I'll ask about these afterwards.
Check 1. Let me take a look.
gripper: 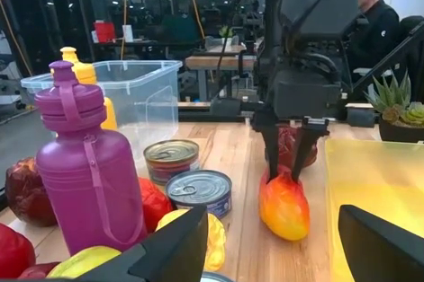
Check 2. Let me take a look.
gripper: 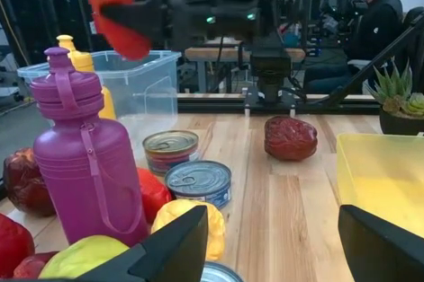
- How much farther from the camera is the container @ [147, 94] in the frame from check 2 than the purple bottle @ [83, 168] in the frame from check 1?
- 25.2 cm
